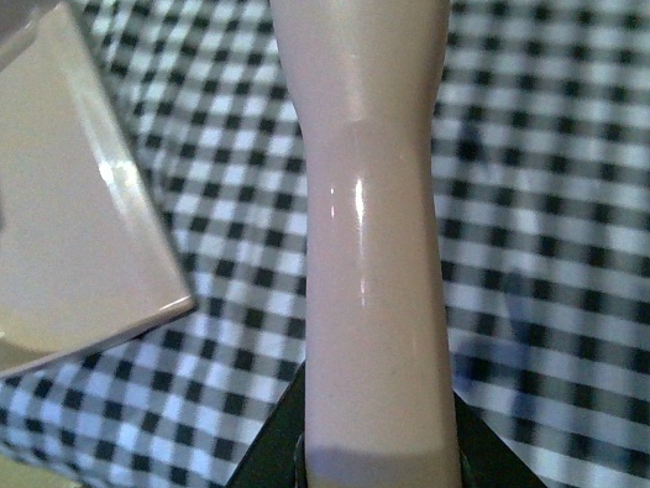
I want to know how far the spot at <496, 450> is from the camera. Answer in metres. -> approximately 0.073 metres
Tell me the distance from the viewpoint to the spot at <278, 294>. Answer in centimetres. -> approximately 23.3 centimetres
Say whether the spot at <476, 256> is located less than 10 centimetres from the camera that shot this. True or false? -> false
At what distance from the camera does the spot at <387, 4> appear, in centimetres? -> approximately 9.3 centimetres
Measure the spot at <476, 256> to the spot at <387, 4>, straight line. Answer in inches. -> approximately 5.8 inches
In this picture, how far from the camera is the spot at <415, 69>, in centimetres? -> approximately 9.2 centimetres
